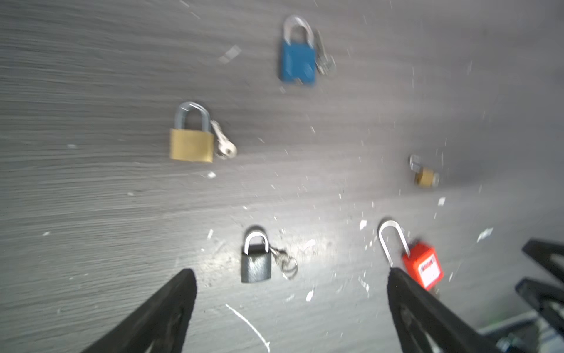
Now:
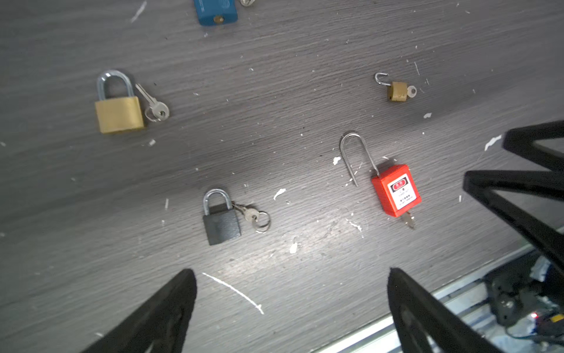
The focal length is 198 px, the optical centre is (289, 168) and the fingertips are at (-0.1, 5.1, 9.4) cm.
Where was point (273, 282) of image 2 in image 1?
[285, 324]
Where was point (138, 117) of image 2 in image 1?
[207, 152]
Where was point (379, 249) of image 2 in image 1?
[379, 309]
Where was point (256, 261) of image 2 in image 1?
[275, 302]
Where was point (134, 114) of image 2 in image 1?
[205, 148]
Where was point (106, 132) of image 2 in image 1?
[174, 159]
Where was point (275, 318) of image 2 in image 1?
out of view
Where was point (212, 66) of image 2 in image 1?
[281, 118]
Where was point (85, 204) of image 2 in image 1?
[135, 219]
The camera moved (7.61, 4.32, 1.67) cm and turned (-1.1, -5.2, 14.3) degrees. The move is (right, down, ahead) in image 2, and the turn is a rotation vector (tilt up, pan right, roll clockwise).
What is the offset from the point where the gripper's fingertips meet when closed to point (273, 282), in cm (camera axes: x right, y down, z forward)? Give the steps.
Same point in image 1: (285, 324)
Lens distortion: small
Corrected for the turn = (285, 324) rotated by (1.1, 5.2, -14.3) degrees = (341, 314)
Shift in x = 341 − 273 = 68 px
Pixels from centre = 341 − 289 = 52 px
Depth = (focal length × move right − pixels from centre × move ahead) ÷ shift = (198 × 7.61 − 52 × 1.67) ÷ 68 = (1506.78 − 86.84) ÷ 68 = 1419.94 ÷ 68 = 20.9 cm
Right of the camera ≈ -1.7 cm
Down from the camera ≈ 11.3 cm
Offset = (right, down, depth) − fingertips = (-1.7, 11.3, 20.9) − (-0.1, 5.1, 9.4) = (-1.6, 6.2, 11.5) cm
Would closing now pinch that exact spot? no
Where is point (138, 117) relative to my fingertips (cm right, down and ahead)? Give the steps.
Same point in image 1: (207, 152)
Lens distortion: small
Corrected for the turn = (207, 152) rotated by (1.1, 5.2, -14.3) degrees = (225, 167)
Shift in x = 225 − 138 = 87 px
Pixels from centre = 225 − 289 = -64 px
Depth = (focal length × move right − pixels from centre × move ahead) ÷ shift = (198 × 7.61 − (-64) × 1.67) ÷ 87 = (1506.78 − (-106.88)) ÷ 87 = 1613.66 ÷ 87 = 18.5 cm
Right of the camera ≈ -14.2 cm
Down from the camera ≈ -4.5 cm
Offset = (right, down, depth) − fingertips = (-14.2, -4.5, 18.5) − (-0.1, 5.1, 9.4) = (-14.1, -9.6, 9.1) cm
Would closing now pinch that exact spot? no
